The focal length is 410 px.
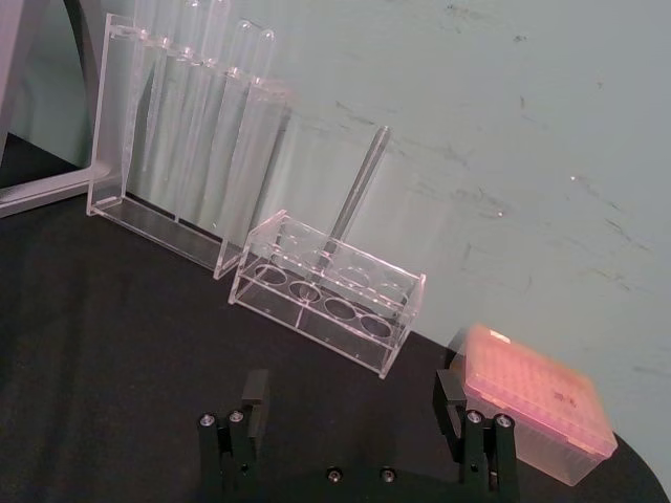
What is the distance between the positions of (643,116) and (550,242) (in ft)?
0.387

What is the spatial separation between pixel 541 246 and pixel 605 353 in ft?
0.417

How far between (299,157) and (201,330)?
0.189m

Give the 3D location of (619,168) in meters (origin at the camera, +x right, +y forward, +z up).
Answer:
(0.232, 0.332, 0.068)

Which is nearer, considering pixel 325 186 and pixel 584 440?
pixel 584 440

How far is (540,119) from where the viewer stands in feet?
1.097

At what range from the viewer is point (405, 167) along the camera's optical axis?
381 millimetres

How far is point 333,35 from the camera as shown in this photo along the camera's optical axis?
1.171ft

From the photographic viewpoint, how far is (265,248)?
0.437m

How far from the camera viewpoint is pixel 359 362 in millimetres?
367

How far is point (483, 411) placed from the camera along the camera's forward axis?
0.328 meters

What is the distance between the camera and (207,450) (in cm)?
12.8

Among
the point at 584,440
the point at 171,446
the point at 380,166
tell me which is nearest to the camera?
the point at 171,446

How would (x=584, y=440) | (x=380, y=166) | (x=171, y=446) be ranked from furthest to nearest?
(x=380, y=166)
(x=584, y=440)
(x=171, y=446)

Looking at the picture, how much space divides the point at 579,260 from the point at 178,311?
352 millimetres

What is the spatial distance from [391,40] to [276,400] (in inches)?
11.98

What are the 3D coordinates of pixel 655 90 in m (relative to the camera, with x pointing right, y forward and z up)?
(0.242, 0.306, 0.121)

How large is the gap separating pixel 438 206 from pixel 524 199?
74 millimetres

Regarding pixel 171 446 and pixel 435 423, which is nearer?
pixel 171 446

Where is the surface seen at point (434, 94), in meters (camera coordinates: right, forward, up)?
(0.087, 0.351, 0.134)

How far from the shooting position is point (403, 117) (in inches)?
14.39

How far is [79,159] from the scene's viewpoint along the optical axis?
1.611 ft

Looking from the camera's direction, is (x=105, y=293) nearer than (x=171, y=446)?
No
